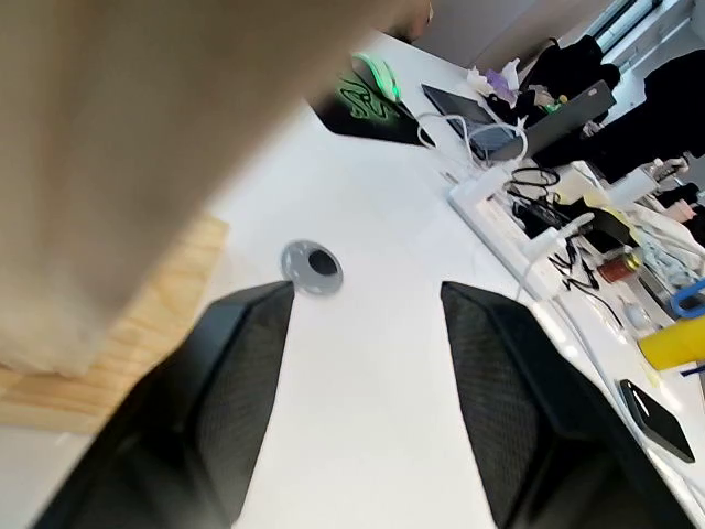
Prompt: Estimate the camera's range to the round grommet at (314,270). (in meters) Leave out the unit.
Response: 0.275

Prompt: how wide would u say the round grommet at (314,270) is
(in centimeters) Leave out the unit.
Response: 5.3

